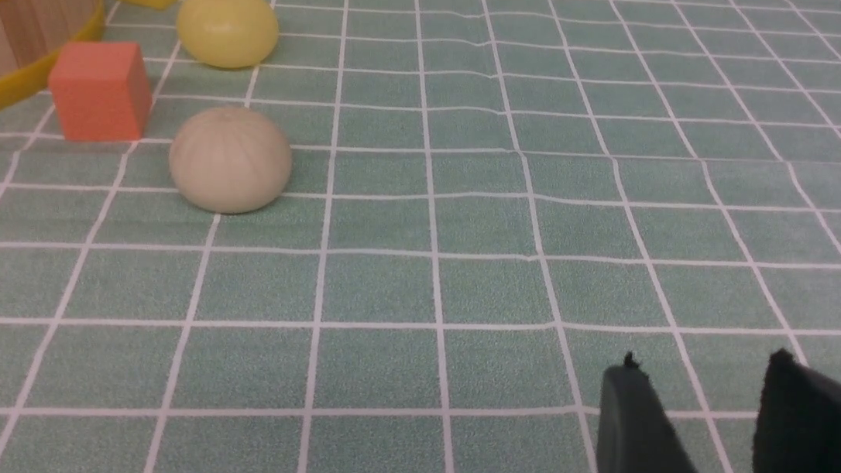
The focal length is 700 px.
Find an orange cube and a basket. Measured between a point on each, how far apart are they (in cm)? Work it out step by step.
Orange cube: at (97, 78), depth ≈ 33.0 cm
Basket: at (5, 6), depth ≈ 34.4 cm
Gap in the image plane ≈ 6.5 cm
Depth gap = 34.4 − 33.0 = 1.4 cm
Total distance = √(gap in the image plane² + depth gap²) = √(6.5² + 1.4²) = 6.6 cm
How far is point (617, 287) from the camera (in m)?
0.296
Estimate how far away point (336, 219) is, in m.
0.320
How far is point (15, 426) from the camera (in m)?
0.234
